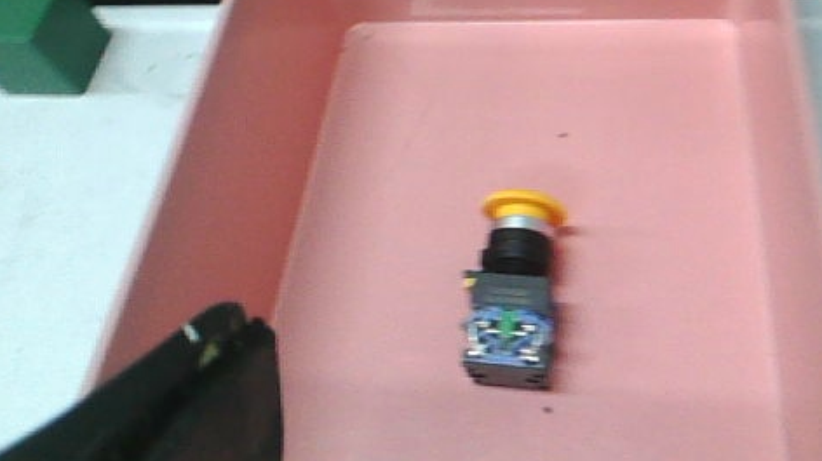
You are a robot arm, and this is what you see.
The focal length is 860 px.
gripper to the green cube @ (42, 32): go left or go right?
Left.
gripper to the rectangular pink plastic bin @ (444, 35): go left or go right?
Left.
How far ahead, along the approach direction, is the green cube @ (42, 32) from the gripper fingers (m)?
0.339 meters.
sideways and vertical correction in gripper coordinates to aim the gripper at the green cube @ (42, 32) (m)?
0.261 meters to the left, 0.042 meters down.
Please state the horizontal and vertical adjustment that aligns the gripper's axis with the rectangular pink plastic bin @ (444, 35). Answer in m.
0.055 meters to the left, 0.050 meters down.
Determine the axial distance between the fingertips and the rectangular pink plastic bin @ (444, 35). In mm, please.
363 millimeters.
